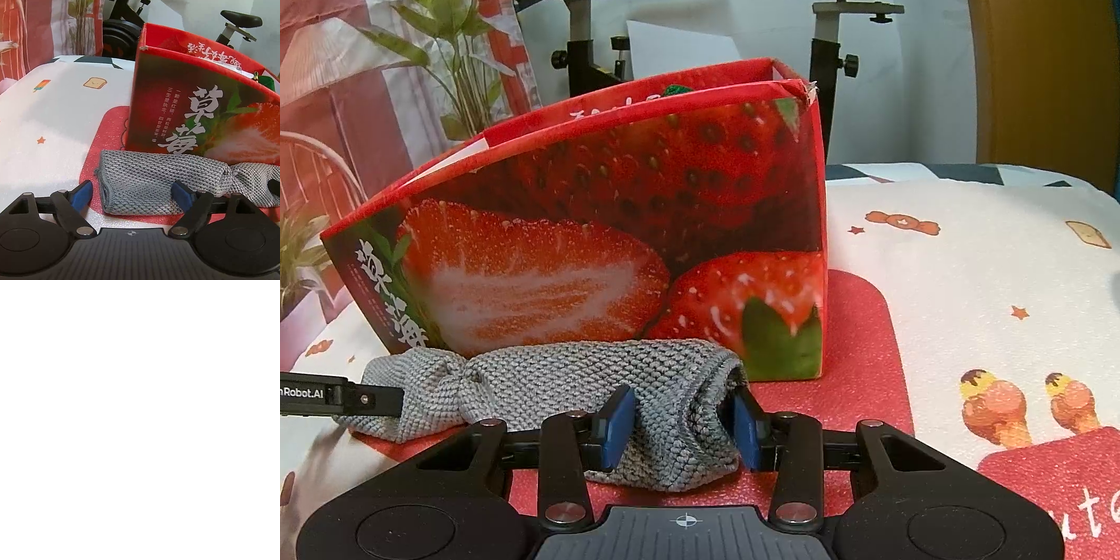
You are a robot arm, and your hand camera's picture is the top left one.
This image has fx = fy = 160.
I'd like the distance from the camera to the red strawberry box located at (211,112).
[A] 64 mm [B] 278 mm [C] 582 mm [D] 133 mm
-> [D]
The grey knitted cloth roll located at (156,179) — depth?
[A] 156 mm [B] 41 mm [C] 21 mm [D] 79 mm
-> [A]
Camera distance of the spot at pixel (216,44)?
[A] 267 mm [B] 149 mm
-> [A]
